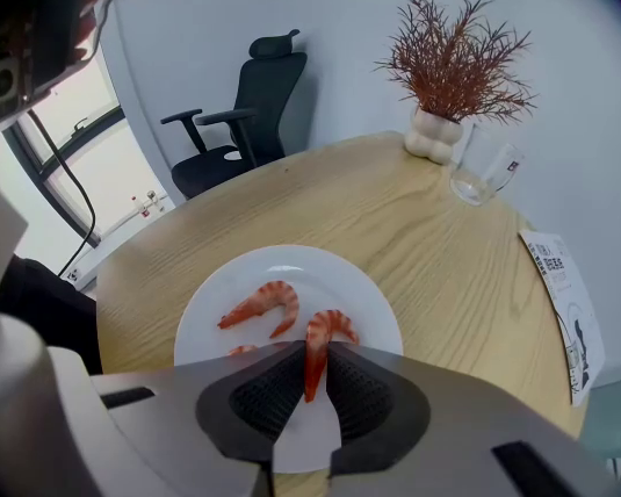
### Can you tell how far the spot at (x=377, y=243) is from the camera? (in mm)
About 161 millimeters

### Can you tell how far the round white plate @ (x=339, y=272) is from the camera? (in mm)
About 135 millimeters

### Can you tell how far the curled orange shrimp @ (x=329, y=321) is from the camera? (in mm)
About 118 millimeters

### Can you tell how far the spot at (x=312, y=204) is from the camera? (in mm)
About 194 millimeters

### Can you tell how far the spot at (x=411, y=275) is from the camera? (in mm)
About 141 millimeters

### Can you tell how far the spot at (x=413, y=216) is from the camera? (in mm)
About 183 millimeters

